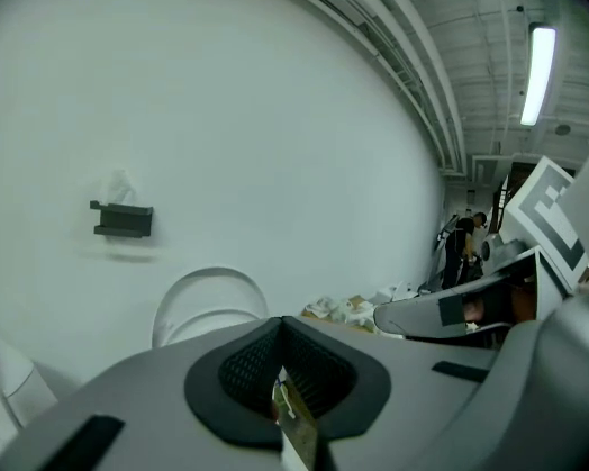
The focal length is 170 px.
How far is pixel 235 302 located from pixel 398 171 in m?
1.57

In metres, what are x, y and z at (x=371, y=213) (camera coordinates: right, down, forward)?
(0.530, -0.154, 1.128)

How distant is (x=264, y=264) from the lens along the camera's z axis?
0.70m

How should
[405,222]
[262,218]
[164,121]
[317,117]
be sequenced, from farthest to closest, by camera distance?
[405,222], [317,117], [262,218], [164,121]

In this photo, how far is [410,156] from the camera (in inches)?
58.83

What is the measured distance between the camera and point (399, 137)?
1293mm

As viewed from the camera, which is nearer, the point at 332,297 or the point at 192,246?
the point at 192,246

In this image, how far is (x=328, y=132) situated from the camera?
0.78 meters

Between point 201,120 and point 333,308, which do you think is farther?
point 333,308

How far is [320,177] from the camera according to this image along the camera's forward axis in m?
0.80

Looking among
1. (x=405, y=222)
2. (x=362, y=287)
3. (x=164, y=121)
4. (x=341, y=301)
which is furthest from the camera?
(x=405, y=222)

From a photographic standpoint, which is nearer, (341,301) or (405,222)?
(341,301)

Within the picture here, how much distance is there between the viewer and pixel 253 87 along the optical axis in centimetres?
52.1

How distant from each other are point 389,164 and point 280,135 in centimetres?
99.7

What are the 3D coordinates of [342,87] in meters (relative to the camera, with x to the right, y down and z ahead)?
(0.295, -0.854, 0.793)

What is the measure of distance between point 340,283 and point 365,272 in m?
0.31

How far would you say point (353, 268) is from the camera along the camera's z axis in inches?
43.48

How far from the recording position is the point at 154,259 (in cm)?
44.1

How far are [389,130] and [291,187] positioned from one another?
109.7cm

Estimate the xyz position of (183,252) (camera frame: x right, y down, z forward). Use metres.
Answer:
(-0.369, 0.057, 0.497)

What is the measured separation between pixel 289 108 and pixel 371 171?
0.69m

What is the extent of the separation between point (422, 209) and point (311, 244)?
192.0 centimetres

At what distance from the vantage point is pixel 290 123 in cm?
64.8
